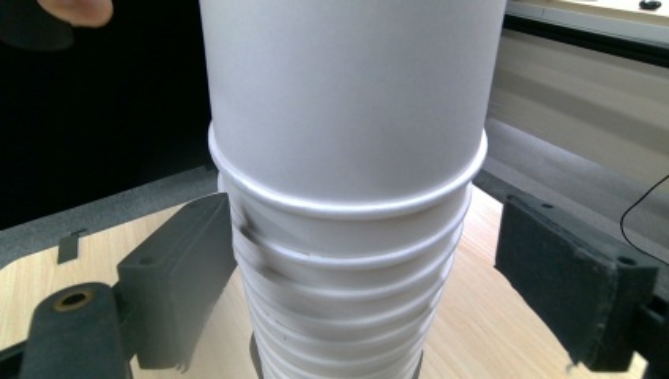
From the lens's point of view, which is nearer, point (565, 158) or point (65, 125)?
point (65, 125)

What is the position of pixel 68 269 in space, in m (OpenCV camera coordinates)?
(-0.317, 0.096, 0.406)

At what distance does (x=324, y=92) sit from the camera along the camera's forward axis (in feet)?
0.201

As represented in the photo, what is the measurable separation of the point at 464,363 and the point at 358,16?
338 mm

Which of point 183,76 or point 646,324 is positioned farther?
point 183,76

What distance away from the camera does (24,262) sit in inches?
16.30

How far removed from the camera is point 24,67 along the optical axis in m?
1.085

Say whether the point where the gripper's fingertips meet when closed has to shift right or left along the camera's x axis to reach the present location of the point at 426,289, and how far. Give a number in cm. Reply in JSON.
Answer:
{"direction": "right", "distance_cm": 1.7}

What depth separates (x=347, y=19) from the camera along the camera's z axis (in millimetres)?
55

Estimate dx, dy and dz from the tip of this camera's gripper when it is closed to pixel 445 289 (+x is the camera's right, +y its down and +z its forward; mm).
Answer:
(113, 103, 261)

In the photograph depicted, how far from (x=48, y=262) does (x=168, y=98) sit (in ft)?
3.583

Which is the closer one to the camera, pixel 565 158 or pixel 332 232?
pixel 332 232

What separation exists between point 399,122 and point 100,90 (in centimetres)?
148.2

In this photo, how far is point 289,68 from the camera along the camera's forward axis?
0.199 feet

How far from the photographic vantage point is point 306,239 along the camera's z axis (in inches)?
3.10

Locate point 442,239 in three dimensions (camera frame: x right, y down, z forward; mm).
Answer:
(27, 13, 85)

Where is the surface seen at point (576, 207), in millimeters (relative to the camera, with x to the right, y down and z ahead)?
(1021, 79, 1433)

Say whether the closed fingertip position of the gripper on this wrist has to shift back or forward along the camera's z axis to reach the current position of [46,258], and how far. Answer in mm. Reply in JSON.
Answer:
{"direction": "forward", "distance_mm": 307}

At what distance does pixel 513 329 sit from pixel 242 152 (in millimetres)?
358

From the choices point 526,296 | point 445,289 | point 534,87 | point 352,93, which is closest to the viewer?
point 352,93

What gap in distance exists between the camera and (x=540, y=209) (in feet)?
0.280

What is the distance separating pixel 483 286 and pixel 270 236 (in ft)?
1.170

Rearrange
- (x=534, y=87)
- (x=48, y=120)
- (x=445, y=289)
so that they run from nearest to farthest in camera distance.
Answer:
(x=445, y=289) → (x=48, y=120) → (x=534, y=87)

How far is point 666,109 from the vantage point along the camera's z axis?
1.049 m

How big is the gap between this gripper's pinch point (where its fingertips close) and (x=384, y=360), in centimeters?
5.5

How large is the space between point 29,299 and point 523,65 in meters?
1.589

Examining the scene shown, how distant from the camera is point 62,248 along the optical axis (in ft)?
1.409
